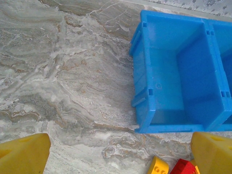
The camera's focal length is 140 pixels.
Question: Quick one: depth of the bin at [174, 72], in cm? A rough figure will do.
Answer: 38

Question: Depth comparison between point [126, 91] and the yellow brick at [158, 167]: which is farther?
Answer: point [126, 91]

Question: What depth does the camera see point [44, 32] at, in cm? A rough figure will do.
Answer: 35

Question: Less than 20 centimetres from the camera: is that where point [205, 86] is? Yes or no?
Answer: No

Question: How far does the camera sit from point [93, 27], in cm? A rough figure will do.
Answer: 38

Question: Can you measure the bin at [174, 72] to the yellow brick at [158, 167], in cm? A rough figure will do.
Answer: 23

